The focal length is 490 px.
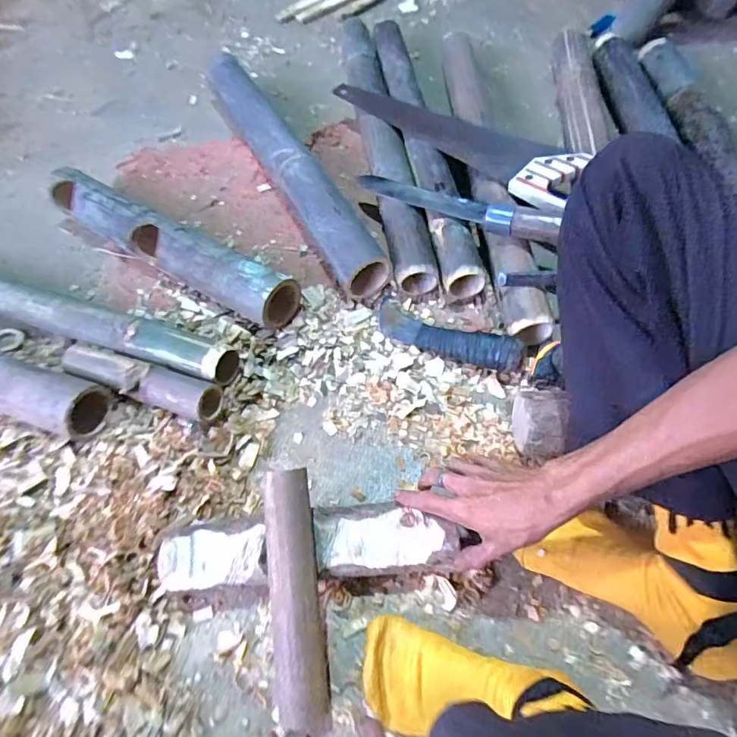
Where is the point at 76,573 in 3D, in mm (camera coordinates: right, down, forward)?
(-317, 223, 530)

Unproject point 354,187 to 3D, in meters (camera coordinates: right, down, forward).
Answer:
(-0.022, -0.290, 0.782)

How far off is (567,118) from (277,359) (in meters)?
0.60

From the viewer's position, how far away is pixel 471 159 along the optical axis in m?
0.72

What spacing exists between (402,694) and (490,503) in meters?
0.20

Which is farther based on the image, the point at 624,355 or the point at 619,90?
the point at 619,90

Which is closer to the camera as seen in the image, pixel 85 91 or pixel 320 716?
pixel 320 716

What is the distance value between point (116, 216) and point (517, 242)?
0.57 meters

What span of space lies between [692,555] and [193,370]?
54.1cm

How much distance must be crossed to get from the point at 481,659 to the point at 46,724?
43.0cm

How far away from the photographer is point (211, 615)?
525mm

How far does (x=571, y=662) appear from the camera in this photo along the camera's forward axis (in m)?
0.48

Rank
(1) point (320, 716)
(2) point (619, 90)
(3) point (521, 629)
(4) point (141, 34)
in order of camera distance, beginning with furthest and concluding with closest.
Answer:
(4) point (141, 34), (2) point (619, 90), (3) point (521, 629), (1) point (320, 716)

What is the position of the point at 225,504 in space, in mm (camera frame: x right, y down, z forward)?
(-168, 160, 573)

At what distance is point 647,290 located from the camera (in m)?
0.37

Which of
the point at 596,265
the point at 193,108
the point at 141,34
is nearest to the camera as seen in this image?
the point at 596,265

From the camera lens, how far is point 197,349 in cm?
59.6

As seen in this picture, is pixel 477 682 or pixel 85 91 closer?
pixel 477 682

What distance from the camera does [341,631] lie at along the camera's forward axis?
1.666ft

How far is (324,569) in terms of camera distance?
0.49 meters

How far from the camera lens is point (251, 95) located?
84.4 centimetres

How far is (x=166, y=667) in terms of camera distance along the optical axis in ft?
1.64

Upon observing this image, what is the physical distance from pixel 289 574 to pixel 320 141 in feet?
2.28
